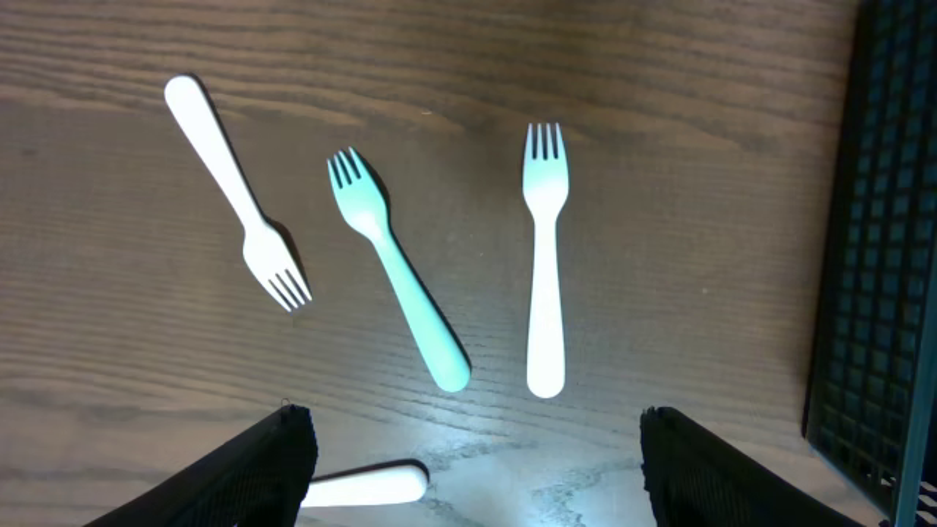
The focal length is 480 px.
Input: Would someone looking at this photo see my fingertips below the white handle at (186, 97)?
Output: yes
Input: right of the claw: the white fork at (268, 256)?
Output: no
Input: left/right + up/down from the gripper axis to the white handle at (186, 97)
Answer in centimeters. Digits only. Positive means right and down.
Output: [-18, -4]
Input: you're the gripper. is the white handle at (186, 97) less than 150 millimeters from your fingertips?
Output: no
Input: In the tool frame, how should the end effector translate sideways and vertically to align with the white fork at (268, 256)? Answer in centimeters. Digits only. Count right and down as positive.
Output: [-12, 5]
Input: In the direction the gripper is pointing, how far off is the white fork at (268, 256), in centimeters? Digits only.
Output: 19
